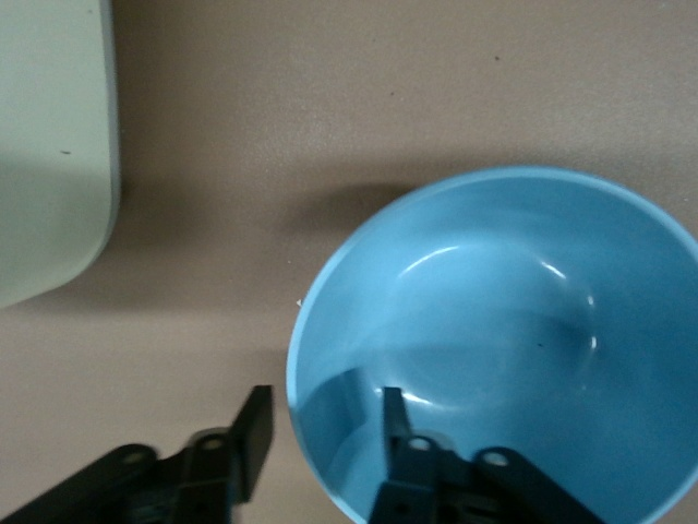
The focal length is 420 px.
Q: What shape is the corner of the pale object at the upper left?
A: Its corner is smoothly rounded.
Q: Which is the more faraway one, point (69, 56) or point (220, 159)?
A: point (220, 159)
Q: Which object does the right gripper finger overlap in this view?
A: The blue bowl
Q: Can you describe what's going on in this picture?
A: A camera looks down on a plain, brownish-grey surface with a glossy blue bowl on it and part of a pale, round-cornered object at the upper left. Two black gripper fingers reach in from the bottom, one of them overlapping the bowl.
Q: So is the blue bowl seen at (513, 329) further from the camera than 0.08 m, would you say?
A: yes
